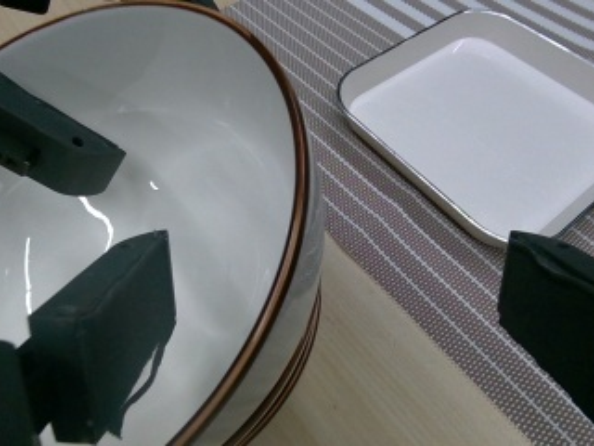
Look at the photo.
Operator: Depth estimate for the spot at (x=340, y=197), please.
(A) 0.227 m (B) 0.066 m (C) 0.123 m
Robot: (A)
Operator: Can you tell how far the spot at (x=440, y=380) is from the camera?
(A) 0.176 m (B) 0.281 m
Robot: (A)
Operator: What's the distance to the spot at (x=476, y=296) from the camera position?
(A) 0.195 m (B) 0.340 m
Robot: (A)
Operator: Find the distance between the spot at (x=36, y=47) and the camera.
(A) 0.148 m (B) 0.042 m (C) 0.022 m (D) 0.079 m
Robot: (A)
